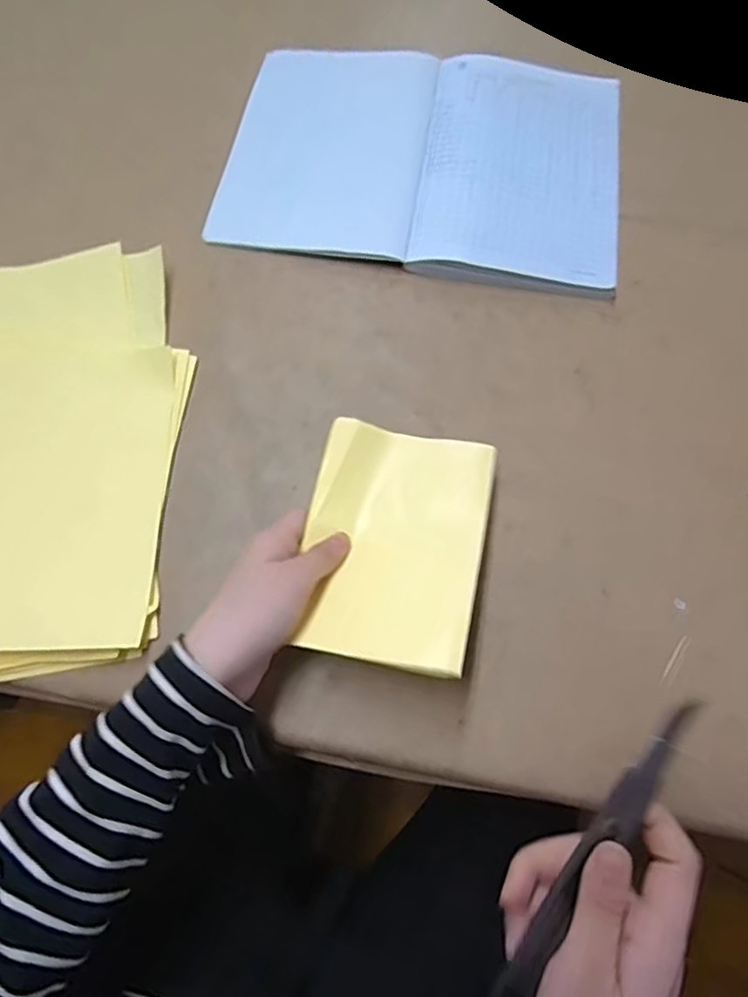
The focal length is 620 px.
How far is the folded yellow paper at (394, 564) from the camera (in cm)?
38.6
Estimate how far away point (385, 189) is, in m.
0.540
